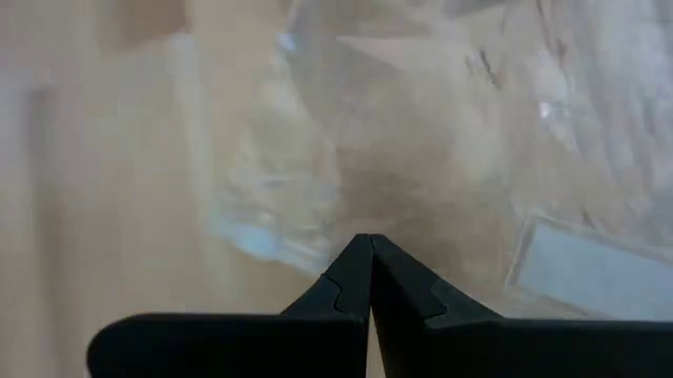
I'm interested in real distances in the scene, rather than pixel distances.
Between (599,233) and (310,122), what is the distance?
0.108 meters

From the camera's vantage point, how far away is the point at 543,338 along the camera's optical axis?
34mm

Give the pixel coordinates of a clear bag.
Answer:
(279, 225)

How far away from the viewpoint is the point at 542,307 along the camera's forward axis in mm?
114

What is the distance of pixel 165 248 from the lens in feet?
0.452

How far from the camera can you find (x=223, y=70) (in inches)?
5.48

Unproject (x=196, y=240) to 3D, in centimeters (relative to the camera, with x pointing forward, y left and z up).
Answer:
(13.6, 5.7, -2.0)

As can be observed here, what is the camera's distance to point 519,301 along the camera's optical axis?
115mm

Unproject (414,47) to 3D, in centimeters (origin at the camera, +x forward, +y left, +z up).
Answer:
(12.7, -2.8, 5.4)

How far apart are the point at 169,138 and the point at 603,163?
0.533 feet

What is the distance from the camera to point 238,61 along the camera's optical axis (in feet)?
0.454

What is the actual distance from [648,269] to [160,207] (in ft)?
0.583

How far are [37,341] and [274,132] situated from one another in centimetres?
13.6

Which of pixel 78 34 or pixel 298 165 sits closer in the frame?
pixel 298 165

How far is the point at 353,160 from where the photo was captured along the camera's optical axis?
5.03 inches

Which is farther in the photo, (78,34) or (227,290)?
(78,34)

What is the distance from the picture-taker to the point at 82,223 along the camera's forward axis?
145 millimetres
